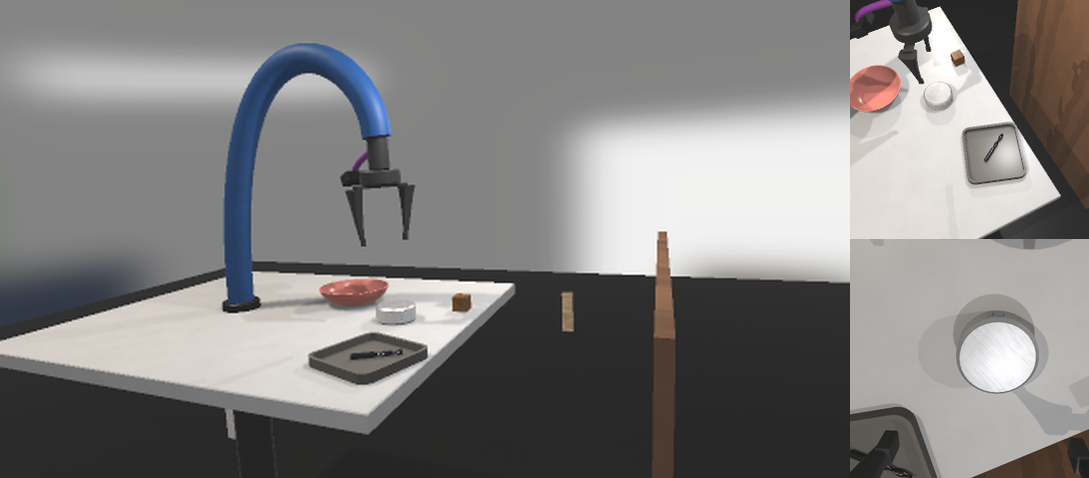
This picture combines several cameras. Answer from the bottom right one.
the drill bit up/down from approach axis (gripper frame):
down 182mm
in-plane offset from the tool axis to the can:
right 11mm, then up 2mm
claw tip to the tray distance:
269mm
